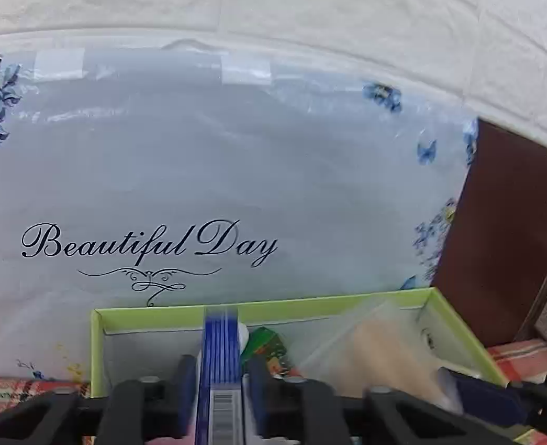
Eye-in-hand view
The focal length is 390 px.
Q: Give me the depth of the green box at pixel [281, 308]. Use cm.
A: 27.2 centimeters
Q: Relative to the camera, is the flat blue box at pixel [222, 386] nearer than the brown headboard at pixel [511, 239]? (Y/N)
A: Y
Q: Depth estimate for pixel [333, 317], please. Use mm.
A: 292 millimeters
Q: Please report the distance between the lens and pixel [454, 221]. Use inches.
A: 12.1 inches
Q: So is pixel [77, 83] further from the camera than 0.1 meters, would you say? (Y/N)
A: Y
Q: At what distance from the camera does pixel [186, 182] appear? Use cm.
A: 23.1 centimeters
